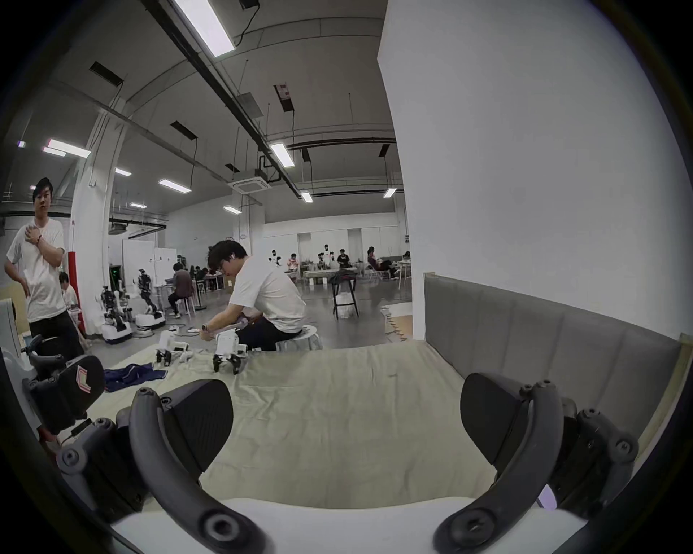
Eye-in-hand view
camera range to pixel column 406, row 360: 0.886m
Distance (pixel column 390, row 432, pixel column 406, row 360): 0.448m
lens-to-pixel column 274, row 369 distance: 0.883m
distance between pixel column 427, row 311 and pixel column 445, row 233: 0.413m
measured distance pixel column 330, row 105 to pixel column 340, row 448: 6.697m
